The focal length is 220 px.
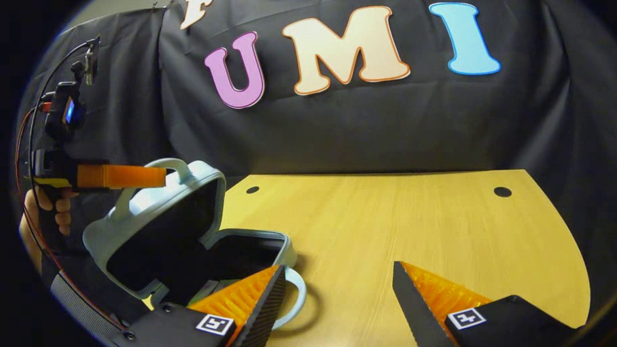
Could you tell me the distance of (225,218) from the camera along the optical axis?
66.1 centimetres

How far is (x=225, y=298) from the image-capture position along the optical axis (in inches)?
3.86

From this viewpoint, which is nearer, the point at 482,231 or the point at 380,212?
the point at 482,231

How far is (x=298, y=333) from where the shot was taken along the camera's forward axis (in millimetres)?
268

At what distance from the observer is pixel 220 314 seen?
81mm

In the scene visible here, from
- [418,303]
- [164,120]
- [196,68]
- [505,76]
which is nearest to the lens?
[418,303]

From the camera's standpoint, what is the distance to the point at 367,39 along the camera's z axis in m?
0.529

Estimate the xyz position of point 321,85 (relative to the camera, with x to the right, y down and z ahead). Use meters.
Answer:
(0.035, -0.316, 0.640)

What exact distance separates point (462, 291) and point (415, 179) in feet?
1.968

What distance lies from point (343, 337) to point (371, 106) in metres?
0.660

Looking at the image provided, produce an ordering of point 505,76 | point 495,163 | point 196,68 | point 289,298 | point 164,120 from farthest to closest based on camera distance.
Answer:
point 164,120
point 196,68
point 495,163
point 505,76
point 289,298

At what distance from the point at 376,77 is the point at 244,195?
0.647 meters

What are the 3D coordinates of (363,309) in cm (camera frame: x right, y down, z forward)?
(8.3, 26.0, 29.0)

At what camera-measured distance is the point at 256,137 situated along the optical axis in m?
0.798

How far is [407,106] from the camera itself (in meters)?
0.575

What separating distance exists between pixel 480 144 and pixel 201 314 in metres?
0.770

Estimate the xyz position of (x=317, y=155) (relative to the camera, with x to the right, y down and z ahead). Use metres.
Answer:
(0.031, -0.070, 0.755)

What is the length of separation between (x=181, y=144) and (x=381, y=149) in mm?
925

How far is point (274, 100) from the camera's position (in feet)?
2.327

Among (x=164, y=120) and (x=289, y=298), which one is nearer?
(x=289, y=298)

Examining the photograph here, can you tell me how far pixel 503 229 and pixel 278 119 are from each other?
2.520ft

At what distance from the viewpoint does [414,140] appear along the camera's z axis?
0.609m

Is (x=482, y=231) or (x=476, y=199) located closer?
(x=482, y=231)
